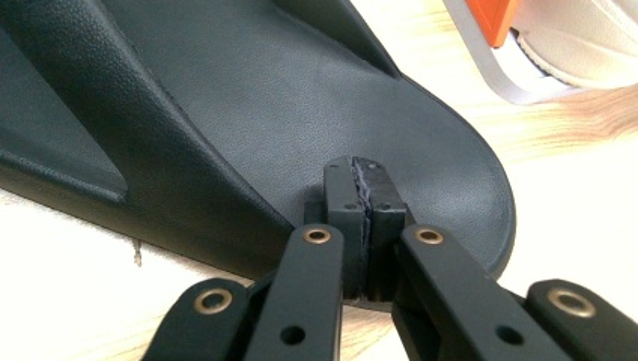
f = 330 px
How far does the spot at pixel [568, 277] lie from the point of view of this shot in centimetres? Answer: 15.6
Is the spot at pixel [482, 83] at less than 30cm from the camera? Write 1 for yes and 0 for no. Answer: 1
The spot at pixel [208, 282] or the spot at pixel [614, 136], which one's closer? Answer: spot at pixel [208, 282]
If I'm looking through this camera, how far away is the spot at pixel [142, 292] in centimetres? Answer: 10.6
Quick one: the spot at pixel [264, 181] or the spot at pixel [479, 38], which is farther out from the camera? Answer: spot at pixel [479, 38]
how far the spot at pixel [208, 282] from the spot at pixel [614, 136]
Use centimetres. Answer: 25.1
